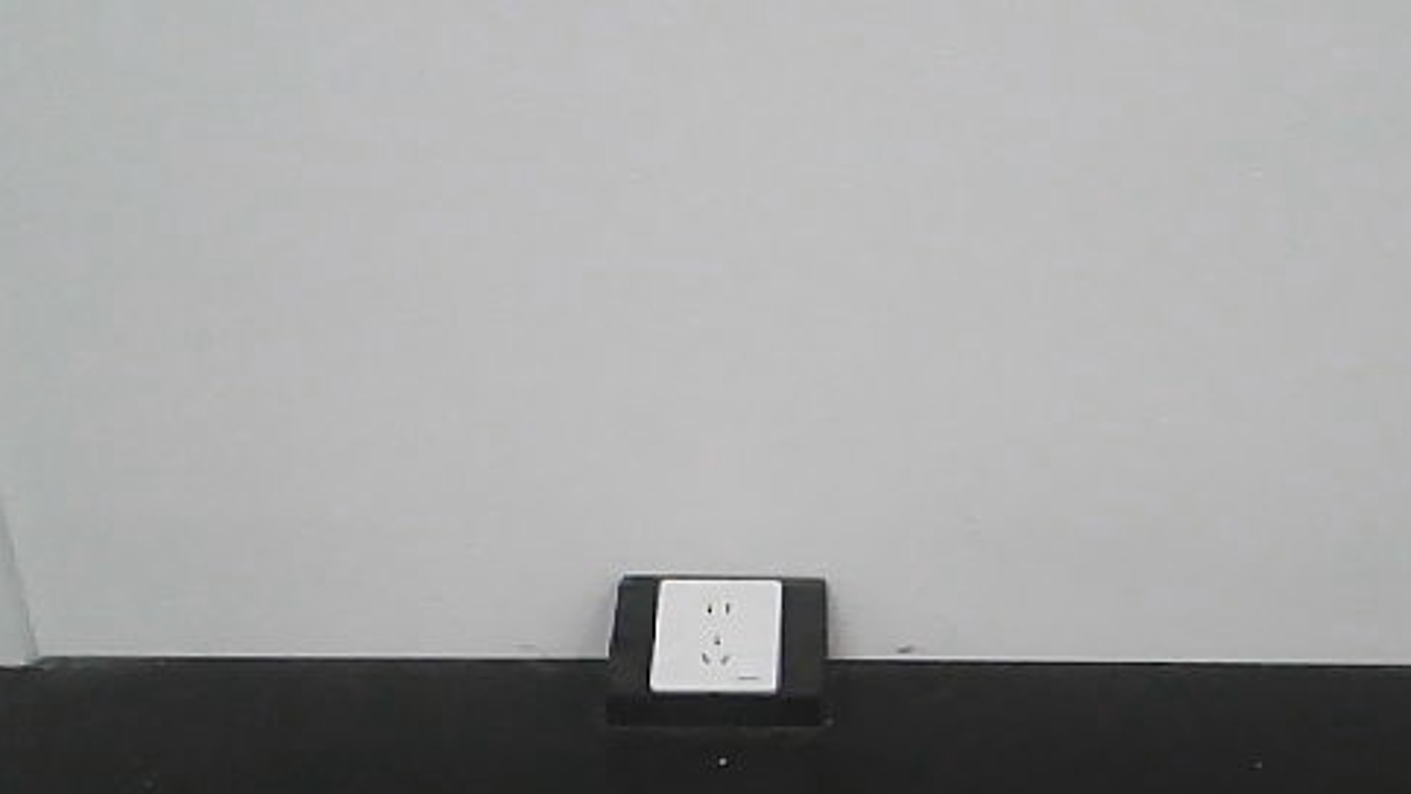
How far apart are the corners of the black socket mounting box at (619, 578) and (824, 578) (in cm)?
14.5
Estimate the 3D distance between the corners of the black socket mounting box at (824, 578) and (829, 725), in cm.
11.1
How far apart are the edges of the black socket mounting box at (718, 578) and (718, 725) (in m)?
0.107
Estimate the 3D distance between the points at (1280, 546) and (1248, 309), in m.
0.175
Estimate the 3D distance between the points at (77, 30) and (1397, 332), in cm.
85.2
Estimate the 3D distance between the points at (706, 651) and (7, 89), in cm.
55.3
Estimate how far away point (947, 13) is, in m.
0.867
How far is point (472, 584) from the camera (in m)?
1.024
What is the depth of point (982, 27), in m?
0.872
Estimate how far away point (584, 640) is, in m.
1.045
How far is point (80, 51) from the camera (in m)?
0.877
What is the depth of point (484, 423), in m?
0.971
